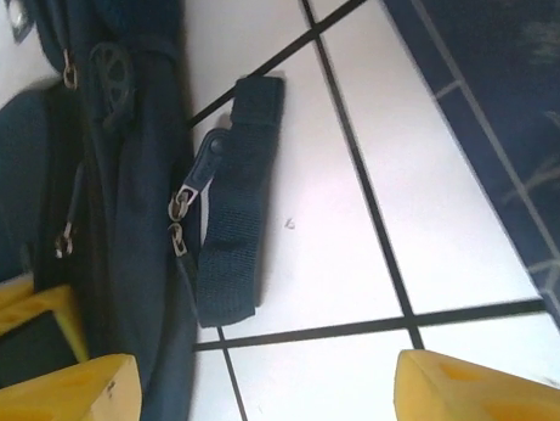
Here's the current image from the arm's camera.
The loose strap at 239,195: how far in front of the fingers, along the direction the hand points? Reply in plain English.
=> Along the gripper's pointing direction, the loose strap at 239,195 lies ahead of the fingertips by 91 mm.
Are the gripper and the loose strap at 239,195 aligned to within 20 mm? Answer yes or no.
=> Yes
